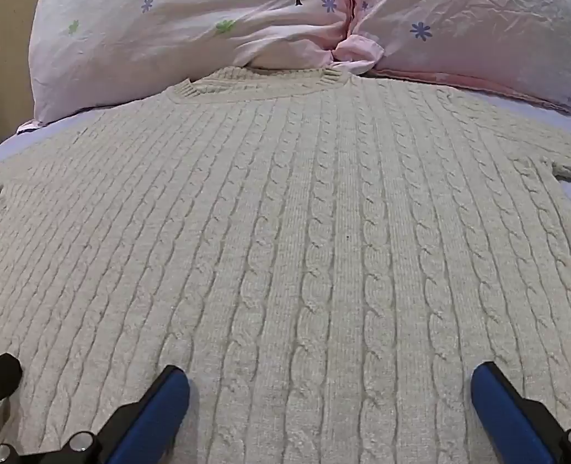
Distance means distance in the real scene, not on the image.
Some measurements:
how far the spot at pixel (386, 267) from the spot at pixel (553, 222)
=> Looks like 11.3 centimeters.
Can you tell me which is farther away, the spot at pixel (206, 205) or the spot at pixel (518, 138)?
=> The spot at pixel (518, 138) is farther.
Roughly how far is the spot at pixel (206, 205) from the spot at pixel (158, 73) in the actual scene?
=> Close to 30.7 centimeters.
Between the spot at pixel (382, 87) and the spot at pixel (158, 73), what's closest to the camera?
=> The spot at pixel (382, 87) sits closer.
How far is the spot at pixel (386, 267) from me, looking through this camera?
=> It's 14.4 centimeters away.
